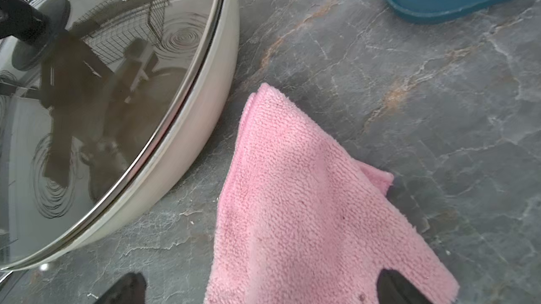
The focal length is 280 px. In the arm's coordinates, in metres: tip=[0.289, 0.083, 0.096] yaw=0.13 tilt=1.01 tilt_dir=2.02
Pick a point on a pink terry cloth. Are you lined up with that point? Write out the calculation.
Pink terry cloth: pixel (310, 235)
Spot straight below the gripper: (316, 284)
Offset right in the picture ≈ 0.000 m
Offset up in the picture ≈ 0.022 m
Picture right, in the arm's axes = (cos(yaw), sin(yaw)) = (cos(0.13), sin(0.13)) = (0.992, 0.130)
Picture up, in the arm's axes = (-sin(yaw), cos(yaw)) = (-0.130, 0.992)
Move = offset right × picture right + offset up × picture up = 0.000 × (0.992, 0.130) + 0.022 × (-0.130, 0.992) = (-0.003, 0.022) m
New position = tip + move = (0.289, 0.083) + (-0.003, 0.022) = (0.286, 0.105) m
Length of the move = √((-0.003)² + 0.022²) = 0.022 m
Lined up (within 0.02 m)? 0.022 ≥ 0.02, so no
